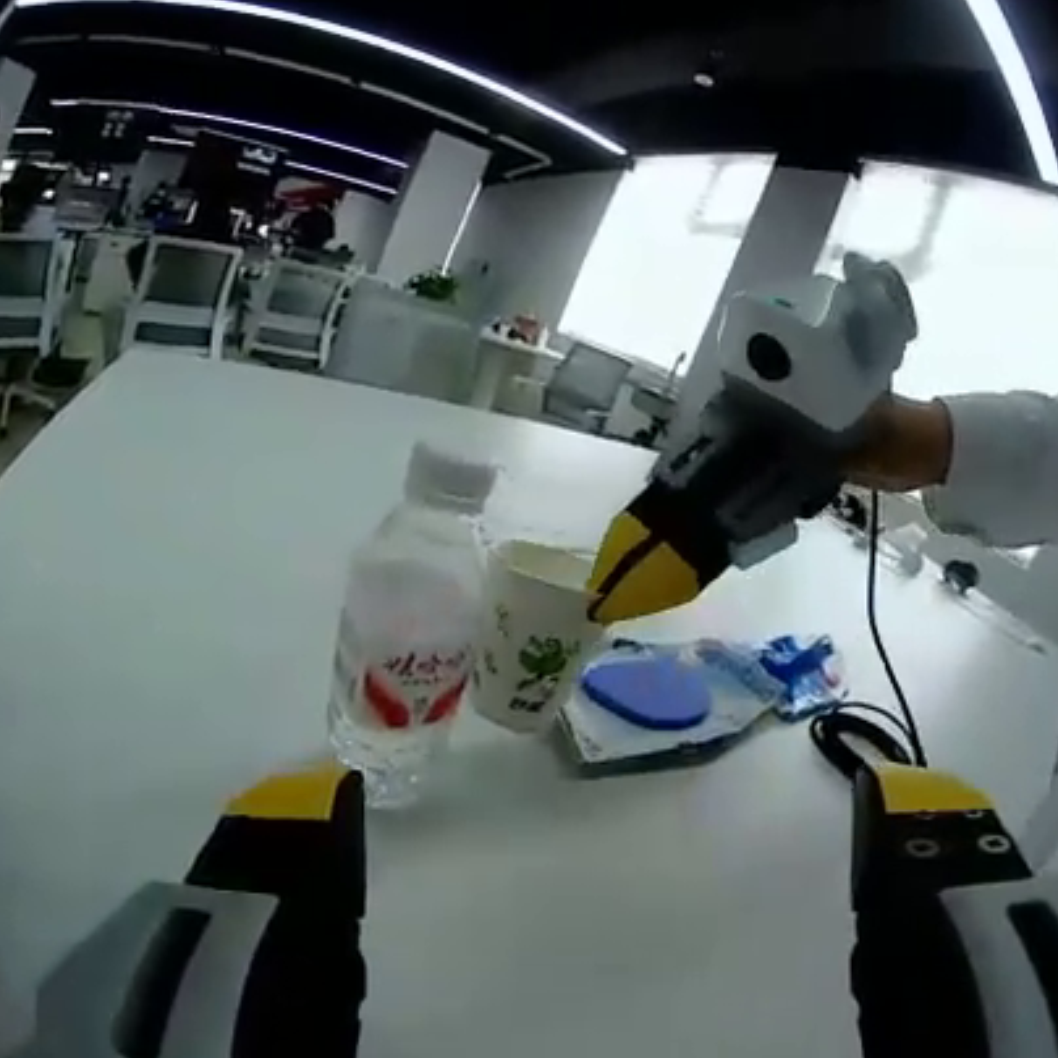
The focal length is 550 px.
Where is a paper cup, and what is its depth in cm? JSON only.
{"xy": [532, 637], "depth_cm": 24.3}
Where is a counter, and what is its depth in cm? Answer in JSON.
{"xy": [147, 538], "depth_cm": 31.4}
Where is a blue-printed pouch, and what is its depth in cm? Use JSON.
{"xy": [658, 695], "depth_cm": 39.7}
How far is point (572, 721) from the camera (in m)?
0.332
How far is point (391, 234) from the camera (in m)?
4.929
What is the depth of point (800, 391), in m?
0.221
